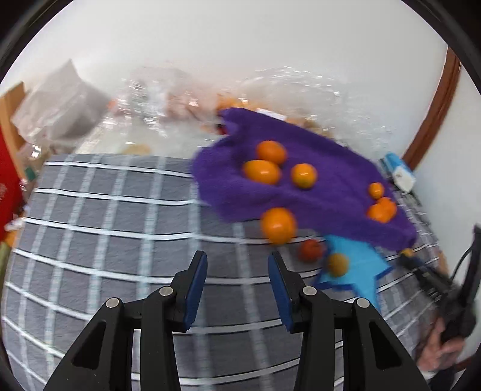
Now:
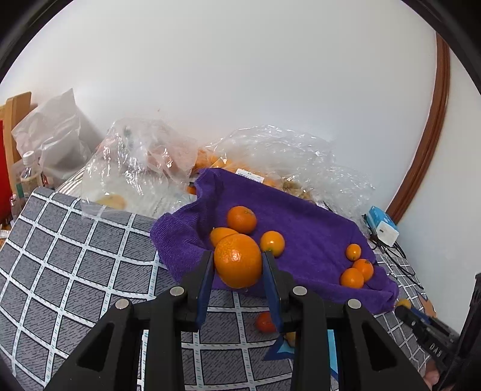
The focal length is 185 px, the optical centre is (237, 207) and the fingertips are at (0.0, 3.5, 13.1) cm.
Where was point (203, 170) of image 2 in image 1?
[225, 110]
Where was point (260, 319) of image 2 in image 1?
[303, 248]
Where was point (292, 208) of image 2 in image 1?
[316, 146]
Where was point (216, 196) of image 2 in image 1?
[243, 133]
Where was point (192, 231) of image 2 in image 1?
[231, 162]
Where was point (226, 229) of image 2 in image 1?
[259, 162]
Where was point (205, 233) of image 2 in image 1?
[240, 166]
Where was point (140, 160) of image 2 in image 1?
[160, 106]
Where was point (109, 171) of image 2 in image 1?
[129, 121]
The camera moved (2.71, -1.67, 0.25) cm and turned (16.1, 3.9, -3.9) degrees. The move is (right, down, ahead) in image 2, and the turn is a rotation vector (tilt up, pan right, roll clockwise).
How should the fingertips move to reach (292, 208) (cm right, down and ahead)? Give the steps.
Match in image 1: (316, 146)
Lens distortion: too large to triangulate
Depth ≈ 34.5 cm
Right of the camera ≈ 10.8 cm
Down from the camera ≈ 0.3 cm
Offset = (right, down, depth) − fingertips = (10.8, 0.3, 34.5) − (0.0, 3.5, 13.1) = (10.8, -3.2, 21.4) cm
Between the fingers? no
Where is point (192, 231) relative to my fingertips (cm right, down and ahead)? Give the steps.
Match in image 1: (231, 162)
Lens distortion: small
Without the rotation = (231, 162) rotated by (-16.1, -3.9, 3.9) degrees = (220, 214)
Disparity in x = 220 − 192 = 28 px
Pixels from centre = 220 − 237 = -17 px
Depth = (focal length × move right − pixels from centre × move ahead) / disparity = (185 × 2.71 − (-17) × 0.25) / 28 = (501.35 − (-4.25)) / 28 = 505.6 / 28 = 18.1 cm
Right of the camera = (x − centre x) × depth / focal length = (192 − 237) × 18.1 / 185 = -4.4 cm
Down from the camera = (y − centre y) × depth / focal length = (231 − 207) × 18.1 / 185 = 2.3 cm
Offset = (right, down, depth) − fingertips = (-4.4, 2.3, 18.1) − (0.0, 3.5, 13.1) = (-4.4, -1.2, 5.0) cm
Between the fingers? no
